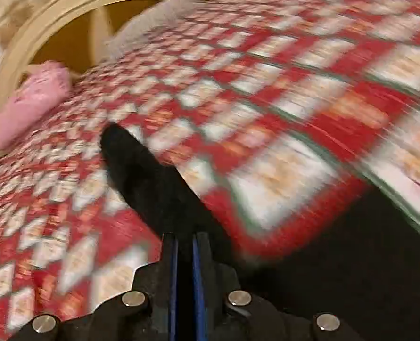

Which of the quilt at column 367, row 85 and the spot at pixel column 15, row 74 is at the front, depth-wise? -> quilt at column 367, row 85
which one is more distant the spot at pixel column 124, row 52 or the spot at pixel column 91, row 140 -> spot at pixel column 124, row 52
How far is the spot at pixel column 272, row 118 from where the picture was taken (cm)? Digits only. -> 34.3
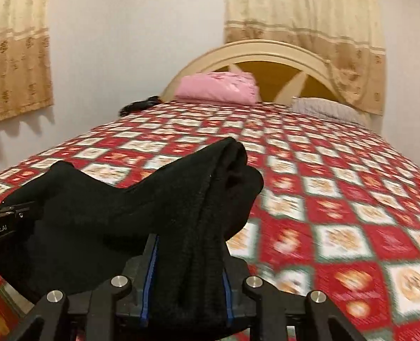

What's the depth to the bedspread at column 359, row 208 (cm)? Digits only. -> 33.9
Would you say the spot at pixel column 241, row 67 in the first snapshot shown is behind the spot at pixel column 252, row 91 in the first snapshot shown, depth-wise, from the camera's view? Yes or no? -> yes
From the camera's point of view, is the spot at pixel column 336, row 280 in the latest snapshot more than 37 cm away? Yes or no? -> no
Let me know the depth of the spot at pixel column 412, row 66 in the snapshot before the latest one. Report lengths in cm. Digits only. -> 23.2
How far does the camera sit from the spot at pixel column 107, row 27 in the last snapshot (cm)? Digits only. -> 161.3
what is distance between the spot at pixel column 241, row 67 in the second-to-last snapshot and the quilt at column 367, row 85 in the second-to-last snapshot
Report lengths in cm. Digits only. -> 32.7
